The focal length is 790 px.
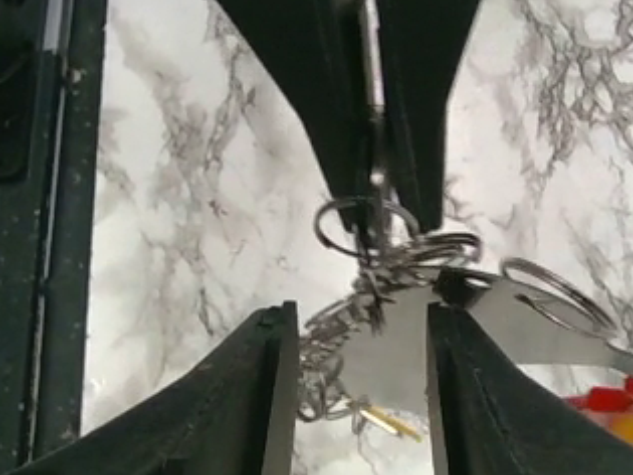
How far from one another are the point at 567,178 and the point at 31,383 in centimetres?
33.9

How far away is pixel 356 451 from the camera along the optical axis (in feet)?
1.360

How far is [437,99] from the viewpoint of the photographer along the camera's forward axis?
0.124m

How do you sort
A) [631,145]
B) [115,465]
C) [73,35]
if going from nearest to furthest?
[115,465]
[631,145]
[73,35]

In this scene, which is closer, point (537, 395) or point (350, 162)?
point (537, 395)

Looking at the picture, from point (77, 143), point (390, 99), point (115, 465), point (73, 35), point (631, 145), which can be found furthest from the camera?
point (73, 35)

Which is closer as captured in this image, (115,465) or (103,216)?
(115,465)

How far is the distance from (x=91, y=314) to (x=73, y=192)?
91 mm

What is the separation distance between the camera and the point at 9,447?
435 mm

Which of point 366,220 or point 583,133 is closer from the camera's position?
point 366,220

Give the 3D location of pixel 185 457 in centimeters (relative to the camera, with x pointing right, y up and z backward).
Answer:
(-1.3, -2.2, -8.1)

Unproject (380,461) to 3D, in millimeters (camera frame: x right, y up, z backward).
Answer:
(34, -117, -411)

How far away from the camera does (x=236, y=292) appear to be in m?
0.467

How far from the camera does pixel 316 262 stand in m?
0.471

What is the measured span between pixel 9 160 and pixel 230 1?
0.451 metres

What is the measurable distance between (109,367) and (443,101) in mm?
365

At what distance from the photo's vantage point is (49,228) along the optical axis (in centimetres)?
50.3

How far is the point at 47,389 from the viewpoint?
0.452 m

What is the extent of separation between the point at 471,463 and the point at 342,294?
1.228ft

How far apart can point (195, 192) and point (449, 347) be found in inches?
15.81

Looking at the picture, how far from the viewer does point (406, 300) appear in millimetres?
142

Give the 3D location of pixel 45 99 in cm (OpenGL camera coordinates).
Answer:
(-18.2, 9.3, -54.9)

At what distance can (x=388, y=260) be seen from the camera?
0.138m
